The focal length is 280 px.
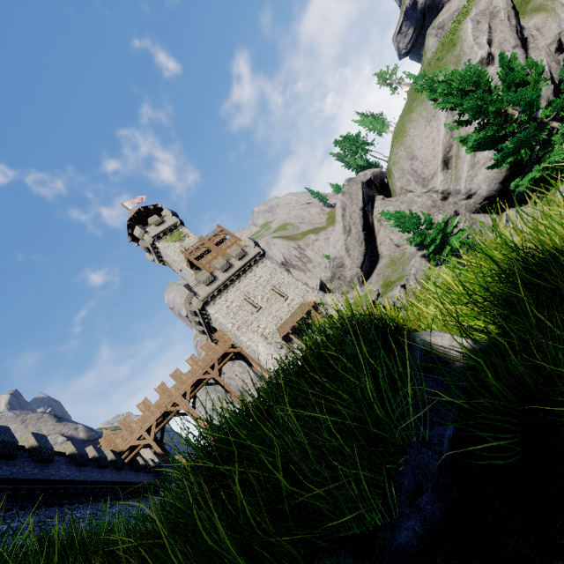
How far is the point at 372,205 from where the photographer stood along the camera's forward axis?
40.8m

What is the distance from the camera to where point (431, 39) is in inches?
2440

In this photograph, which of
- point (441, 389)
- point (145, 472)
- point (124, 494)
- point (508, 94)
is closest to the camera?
point (441, 389)

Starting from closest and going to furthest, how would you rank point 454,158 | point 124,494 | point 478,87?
point 478,87, point 124,494, point 454,158

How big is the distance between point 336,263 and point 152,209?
30.6 meters

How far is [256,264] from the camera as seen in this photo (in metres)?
34.8

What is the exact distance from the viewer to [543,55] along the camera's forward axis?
108 feet

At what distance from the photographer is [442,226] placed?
29.4 meters

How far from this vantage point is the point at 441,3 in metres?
59.4

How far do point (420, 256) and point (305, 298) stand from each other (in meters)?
15.0

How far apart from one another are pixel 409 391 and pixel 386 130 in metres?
56.6

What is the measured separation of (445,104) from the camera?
11.9m

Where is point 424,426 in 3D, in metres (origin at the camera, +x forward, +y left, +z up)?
(1.86, -0.94, -0.95)

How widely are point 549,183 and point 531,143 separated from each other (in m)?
1.82

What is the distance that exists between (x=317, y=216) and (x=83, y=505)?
6685cm

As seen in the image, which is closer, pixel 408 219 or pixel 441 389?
pixel 441 389

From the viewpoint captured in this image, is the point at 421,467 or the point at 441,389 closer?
the point at 421,467

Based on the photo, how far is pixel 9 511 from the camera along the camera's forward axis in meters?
12.5

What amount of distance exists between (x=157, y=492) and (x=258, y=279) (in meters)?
24.9

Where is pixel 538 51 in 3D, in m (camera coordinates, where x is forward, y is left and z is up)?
(33.66, -30.55, 27.50)

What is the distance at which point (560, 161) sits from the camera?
30.3ft

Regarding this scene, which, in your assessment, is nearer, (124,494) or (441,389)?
(441,389)

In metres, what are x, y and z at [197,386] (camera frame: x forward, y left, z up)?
(30.78, 9.19, -11.40)
